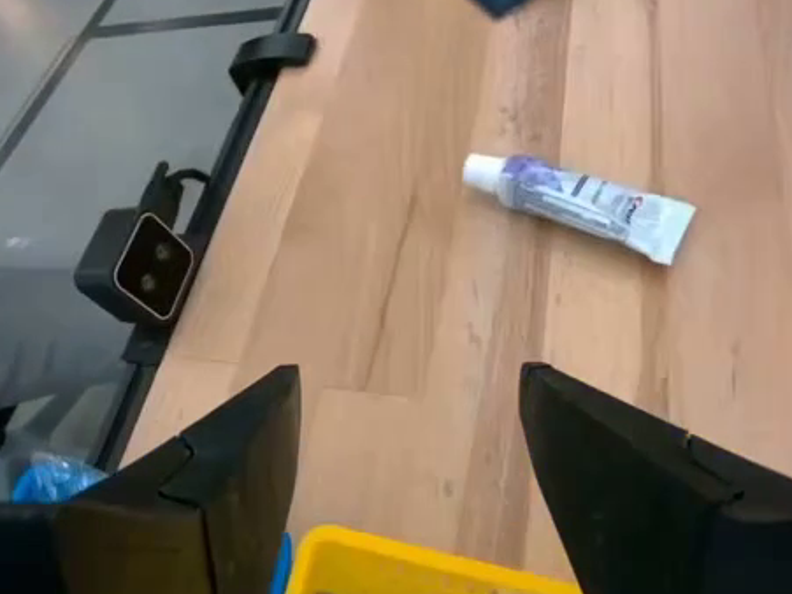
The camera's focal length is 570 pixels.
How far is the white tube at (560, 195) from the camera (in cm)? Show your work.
Actual size ≈ 10.2 cm
Edge pixels: (464, 163), (684, 237)
Size in pixels = √((684 − 464)² + (237 − 163)²) = 232 px
Distance = focal length × actual size ÷ size in pixels = 570 × 10.2 ÷ 232 = 25.1 cm
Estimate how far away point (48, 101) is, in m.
2.034
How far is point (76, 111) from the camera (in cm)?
194.4
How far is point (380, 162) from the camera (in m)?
0.318
